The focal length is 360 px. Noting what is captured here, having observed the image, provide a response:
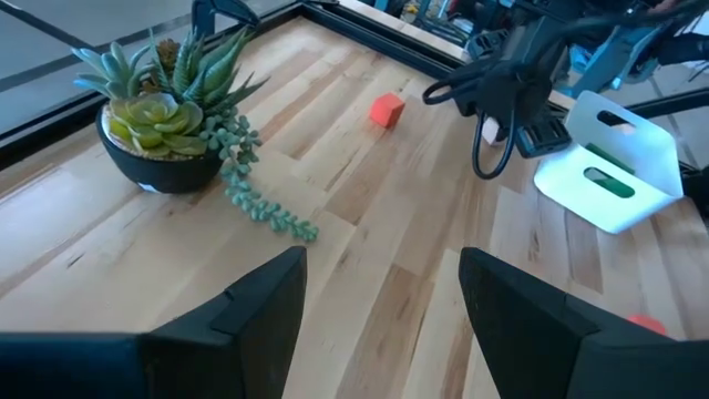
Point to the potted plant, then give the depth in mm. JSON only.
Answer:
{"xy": [166, 116], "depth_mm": 272}

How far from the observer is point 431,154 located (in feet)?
1.529

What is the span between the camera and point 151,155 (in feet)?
0.846

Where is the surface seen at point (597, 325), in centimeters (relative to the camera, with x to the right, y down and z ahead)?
(4.2, 2.1, 6.2)

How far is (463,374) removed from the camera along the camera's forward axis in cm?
28.1

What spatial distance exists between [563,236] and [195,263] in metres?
0.401

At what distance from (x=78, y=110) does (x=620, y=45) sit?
2.862 metres

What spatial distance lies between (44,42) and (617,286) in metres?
2.528

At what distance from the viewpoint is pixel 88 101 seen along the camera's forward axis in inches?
13.59

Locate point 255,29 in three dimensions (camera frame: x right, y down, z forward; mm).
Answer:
(-151, -258, 531)

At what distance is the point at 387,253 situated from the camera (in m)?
0.340

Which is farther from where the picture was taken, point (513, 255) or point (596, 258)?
point (596, 258)

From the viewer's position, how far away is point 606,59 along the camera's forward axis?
90.50 inches

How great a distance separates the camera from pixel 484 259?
9.5cm

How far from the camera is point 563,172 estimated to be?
1.449 ft

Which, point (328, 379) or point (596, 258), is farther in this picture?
point (596, 258)

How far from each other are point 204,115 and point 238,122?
3.0 centimetres

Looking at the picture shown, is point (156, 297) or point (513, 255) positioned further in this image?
point (513, 255)
